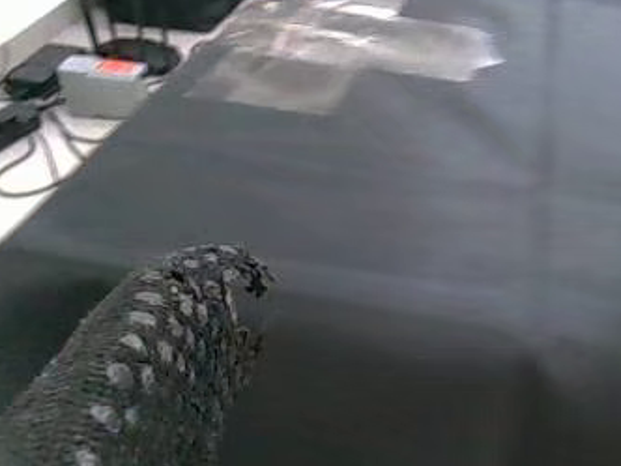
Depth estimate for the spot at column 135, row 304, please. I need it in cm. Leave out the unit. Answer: 7.9
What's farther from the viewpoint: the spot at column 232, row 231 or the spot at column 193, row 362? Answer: spot at column 232, row 231
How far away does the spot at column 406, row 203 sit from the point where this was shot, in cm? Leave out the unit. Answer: 23.3
